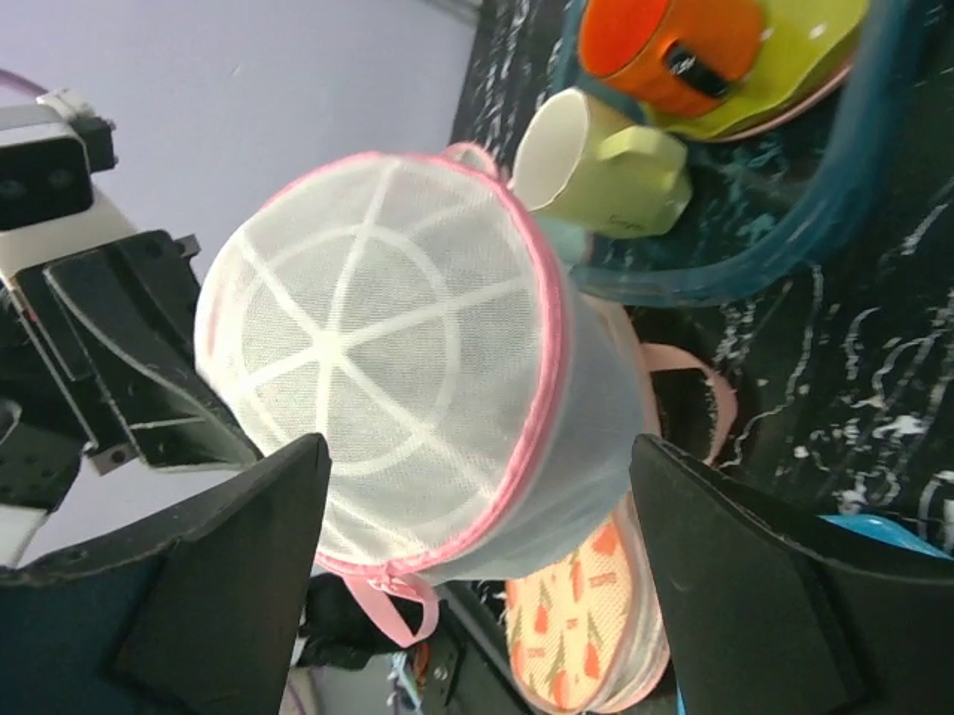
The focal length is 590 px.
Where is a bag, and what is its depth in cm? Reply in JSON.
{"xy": [392, 312], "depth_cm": 19.1}
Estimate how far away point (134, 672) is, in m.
0.066
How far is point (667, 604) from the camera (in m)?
0.119
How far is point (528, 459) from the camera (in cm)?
18.1
